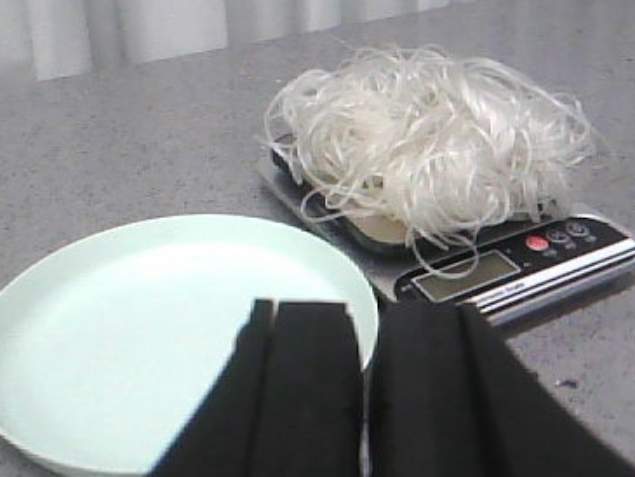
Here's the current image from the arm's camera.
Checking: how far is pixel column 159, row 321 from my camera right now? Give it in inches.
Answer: 17.2
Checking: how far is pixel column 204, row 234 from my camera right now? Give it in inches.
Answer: 19.0
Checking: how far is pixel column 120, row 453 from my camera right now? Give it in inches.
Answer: 14.3
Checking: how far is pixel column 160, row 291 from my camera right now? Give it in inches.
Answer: 18.0
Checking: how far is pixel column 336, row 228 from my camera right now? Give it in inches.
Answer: 18.6
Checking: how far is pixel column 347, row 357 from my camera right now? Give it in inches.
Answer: 4.0
